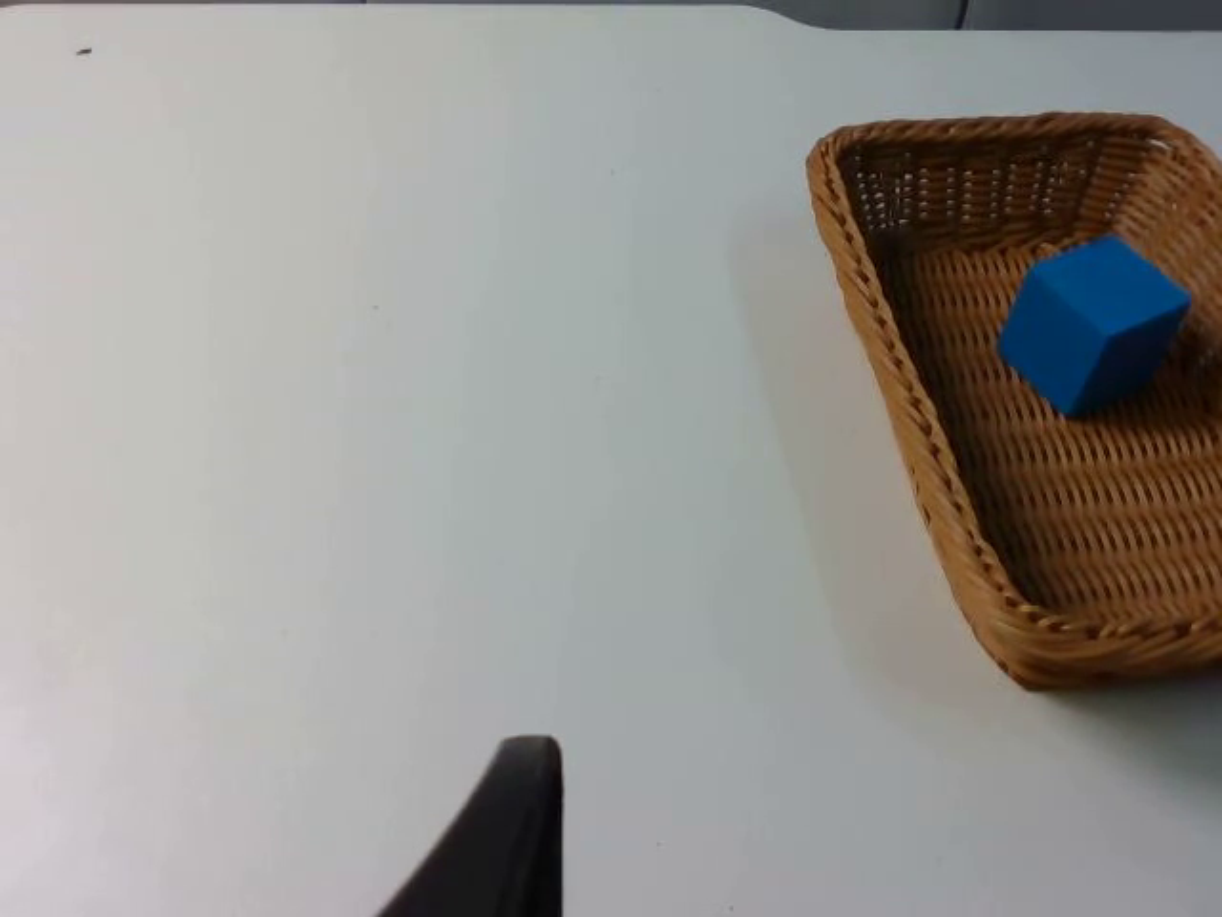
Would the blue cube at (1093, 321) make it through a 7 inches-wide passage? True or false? True
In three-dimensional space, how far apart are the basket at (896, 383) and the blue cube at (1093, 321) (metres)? roughly 0.093 metres
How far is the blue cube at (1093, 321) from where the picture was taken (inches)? It's 19.2 inches away.
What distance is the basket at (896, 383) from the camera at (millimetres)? Depth: 465 millimetres.
